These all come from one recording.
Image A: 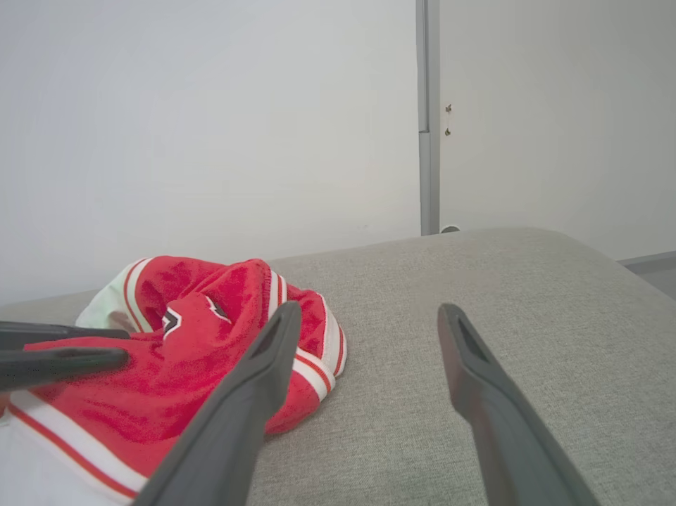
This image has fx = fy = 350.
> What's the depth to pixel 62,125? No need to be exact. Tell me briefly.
From the lens, pixel 62,125 is about 48 cm away.
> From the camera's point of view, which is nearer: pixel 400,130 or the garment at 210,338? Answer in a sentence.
Comparing pixel 400,130 and the garment at 210,338, the smaller distance from the camera belongs to the garment at 210,338.
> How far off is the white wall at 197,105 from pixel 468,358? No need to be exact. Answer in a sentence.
Taking depth into account, pixel 468,358 and the white wall at 197,105 are 51 cm apart.
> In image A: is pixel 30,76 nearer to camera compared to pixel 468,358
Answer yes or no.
No.
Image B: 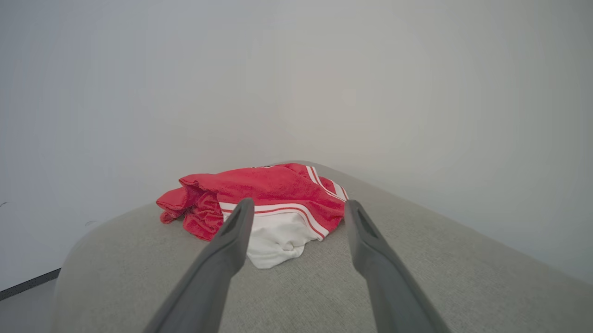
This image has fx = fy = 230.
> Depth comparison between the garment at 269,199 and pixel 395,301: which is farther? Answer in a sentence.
Given the garment at 269,199 and pixel 395,301, the farther one from the lens is the garment at 269,199.
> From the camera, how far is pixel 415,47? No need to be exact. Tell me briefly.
Pixel 415,47 is at a depth of 43 cm.
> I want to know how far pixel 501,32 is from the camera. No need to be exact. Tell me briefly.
The image puts pixel 501,32 at a depth of 33 cm.
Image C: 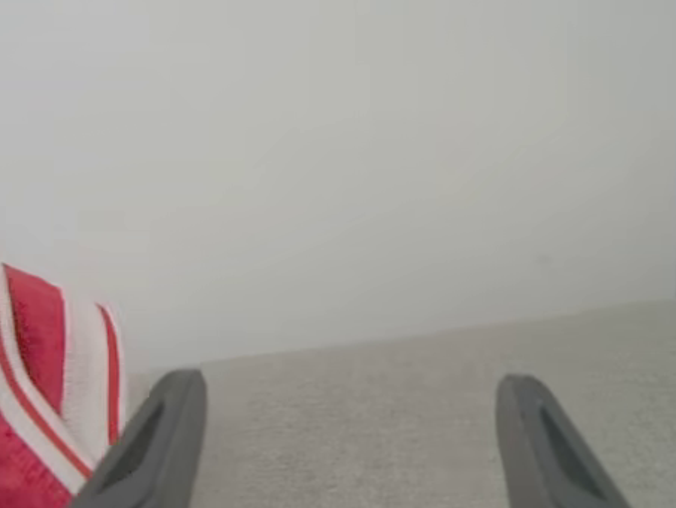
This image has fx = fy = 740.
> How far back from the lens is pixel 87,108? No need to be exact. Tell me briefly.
The depth of pixel 87,108 is 51 cm.
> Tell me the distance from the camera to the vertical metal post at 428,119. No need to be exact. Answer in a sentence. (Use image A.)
Measured from the camera, the vertical metal post at 428,119 is 54 cm away.
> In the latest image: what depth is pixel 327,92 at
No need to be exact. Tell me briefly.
Pixel 327,92 has a depth from the camera of 51 cm.
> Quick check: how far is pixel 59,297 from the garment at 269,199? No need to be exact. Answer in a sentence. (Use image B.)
A string stretched from pixel 59,297 to the garment at 269,199 would measure 28 cm.
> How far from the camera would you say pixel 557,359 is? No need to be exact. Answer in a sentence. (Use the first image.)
From where the picture was taken, pixel 557,359 is about 23 cm away.
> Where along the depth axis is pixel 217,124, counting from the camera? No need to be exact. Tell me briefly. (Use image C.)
The camera sees pixel 217,124 at a depth of 52 cm.
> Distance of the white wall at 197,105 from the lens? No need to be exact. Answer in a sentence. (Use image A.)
The estimated depth of the white wall at 197,105 from the camera is 48 cm.
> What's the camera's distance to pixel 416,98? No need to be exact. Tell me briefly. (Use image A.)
Pixel 416,98 sits 51 cm from the camera.
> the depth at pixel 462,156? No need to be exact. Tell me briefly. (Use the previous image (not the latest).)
Along the camera's viewing axis, pixel 462,156 is 43 cm out.
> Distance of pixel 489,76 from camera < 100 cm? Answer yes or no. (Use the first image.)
Yes.
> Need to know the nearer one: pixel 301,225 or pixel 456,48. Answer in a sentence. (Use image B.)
Of pixel 301,225 and pixel 456,48, the one in front from the camera's view is pixel 301,225.
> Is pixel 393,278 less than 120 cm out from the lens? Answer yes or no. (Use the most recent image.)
Yes.
